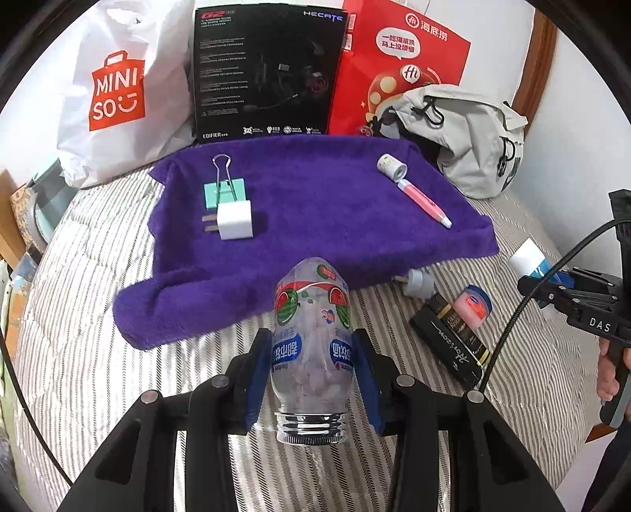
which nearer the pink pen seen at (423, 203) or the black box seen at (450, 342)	The black box
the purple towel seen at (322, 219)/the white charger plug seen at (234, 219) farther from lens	The purple towel
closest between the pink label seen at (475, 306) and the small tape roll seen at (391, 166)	The pink label
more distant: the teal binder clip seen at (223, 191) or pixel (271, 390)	The teal binder clip seen at (223, 191)
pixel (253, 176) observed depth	26.3 cm
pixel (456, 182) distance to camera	32.4 cm
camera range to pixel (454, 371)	15.2 cm
